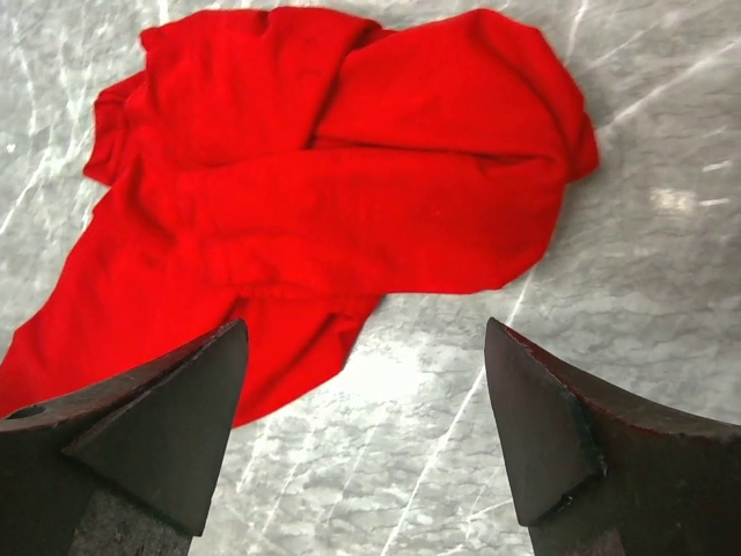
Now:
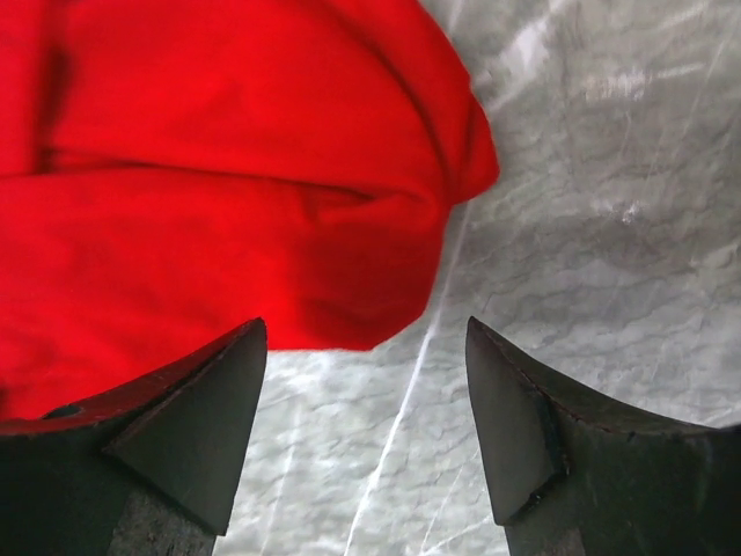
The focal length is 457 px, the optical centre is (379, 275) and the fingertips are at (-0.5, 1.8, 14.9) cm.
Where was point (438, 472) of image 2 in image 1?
[494, 443]
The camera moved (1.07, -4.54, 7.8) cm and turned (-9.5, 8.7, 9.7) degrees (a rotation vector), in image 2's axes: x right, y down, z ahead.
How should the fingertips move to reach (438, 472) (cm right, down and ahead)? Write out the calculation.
In image 1: (494, 443)
Lens distortion: small
With the camera's turn undone = (494, 443) rotated by (9.5, -8.7, -9.7) degrees = (438, 344)
Disparity in y = 344 − 472 = -128 px
Pixels from centre = 344 − 275 = 69 px
Depth = (focal length × move down − pixels from centre × move ahead) ÷ disparity = (457 × (-4.54) − 69 × 7.8) ÷ (-128) = (-2074.78 − 538.2) ÷ (-128) = -2612.98 ÷ (-128) = 20.4 cm
Right of the camera = (x − centre x) × depth ÷ focal length = (438 − 379) × 20.4 ÷ 457 = 2.6 cm
Down from the camera = (y − centre y) × depth ÷ focal length = (472 − 275) × 20.4 ÷ 457 = 8.8 cm
Offset = (right, down, depth) − fingertips = (2.6, 8.8, 20.4) − (-0.5, 1.8, 14.9) = (3.1, 7.0, 5.5) cm
If I closed now, would that point be between the fingertips? no
